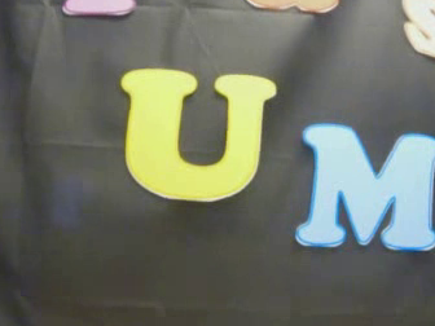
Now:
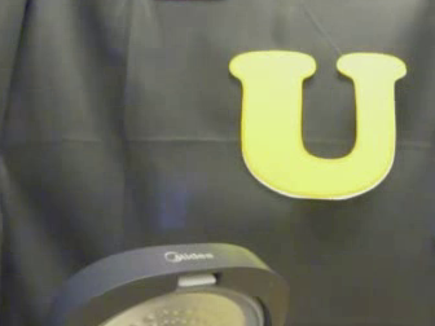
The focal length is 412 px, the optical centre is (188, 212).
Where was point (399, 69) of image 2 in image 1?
[270, 90]
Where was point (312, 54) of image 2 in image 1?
[194, 74]
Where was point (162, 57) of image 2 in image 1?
[63, 70]
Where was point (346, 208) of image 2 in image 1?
[216, 209]
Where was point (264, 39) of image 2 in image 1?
[154, 58]
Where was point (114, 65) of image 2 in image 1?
[21, 74]
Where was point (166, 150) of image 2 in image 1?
[59, 153]
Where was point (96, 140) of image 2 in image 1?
out of view
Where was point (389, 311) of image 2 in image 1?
[251, 298]
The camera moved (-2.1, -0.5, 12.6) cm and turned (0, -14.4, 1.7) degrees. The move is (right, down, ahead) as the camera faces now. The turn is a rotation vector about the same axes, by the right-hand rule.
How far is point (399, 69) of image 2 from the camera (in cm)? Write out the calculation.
Same point in image 1: (270, 90)
Lens distortion: too large to triangulate
Estimated depth ≈ 69.8 cm
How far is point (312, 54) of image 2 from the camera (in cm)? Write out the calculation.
Same point in image 1: (194, 74)
Lens distortion: too large to triangulate
Estimated depth ≈ 75.4 cm
